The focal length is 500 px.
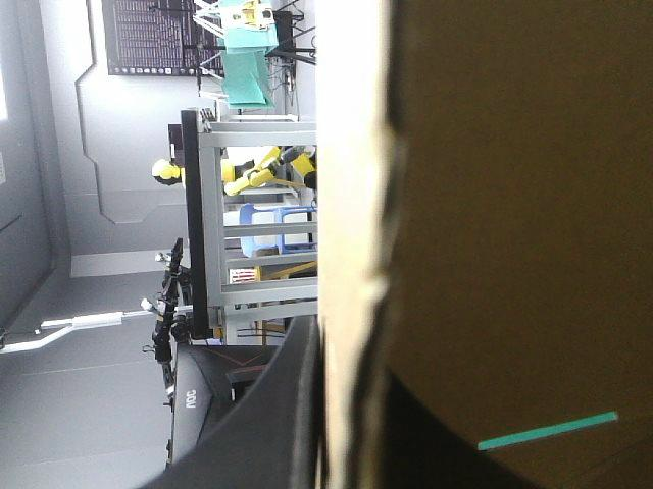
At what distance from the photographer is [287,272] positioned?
300.1cm

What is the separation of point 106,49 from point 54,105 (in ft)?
2.120

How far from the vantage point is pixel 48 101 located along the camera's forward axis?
13.779ft

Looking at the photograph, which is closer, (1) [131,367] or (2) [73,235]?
(1) [131,367]

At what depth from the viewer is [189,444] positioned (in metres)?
1.287

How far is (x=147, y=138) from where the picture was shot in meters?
4.436

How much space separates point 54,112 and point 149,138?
0.761 meters

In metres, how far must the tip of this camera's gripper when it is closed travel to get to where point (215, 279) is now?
1.632

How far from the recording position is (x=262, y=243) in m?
3.557

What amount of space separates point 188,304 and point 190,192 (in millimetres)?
508

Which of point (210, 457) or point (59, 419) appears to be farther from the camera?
point (59, 419)

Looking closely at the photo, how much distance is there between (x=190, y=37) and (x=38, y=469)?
10.348 feet

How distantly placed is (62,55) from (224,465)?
4.745 meters

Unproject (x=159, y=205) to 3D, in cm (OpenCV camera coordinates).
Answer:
(-151.0, -13.2, 469.8)

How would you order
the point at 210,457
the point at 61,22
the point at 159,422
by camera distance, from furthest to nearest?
the point at 61,22 > the point at 159,422 > the point at 210,457

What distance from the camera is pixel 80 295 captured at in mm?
4421

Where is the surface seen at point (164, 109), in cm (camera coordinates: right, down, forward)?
(-136.0, -95.2, 437.6)

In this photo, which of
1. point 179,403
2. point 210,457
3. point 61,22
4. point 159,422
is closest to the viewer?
point 210,457

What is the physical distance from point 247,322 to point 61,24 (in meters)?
3.389

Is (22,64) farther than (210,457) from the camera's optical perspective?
Yes

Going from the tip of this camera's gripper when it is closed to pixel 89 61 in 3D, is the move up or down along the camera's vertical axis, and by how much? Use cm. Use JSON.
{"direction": "up", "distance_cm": 131.8}

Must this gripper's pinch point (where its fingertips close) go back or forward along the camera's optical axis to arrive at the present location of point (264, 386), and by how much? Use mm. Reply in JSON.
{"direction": "back", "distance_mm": 36}

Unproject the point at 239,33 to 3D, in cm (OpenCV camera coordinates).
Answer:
(-49.8, -112.0, 303.8)

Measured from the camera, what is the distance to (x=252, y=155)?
3379mm

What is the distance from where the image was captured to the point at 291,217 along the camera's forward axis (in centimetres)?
377.8

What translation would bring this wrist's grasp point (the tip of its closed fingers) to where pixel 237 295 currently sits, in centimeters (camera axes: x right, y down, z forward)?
(-31.2, 24.9, 172.1)

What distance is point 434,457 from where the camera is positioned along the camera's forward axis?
0.210 ft
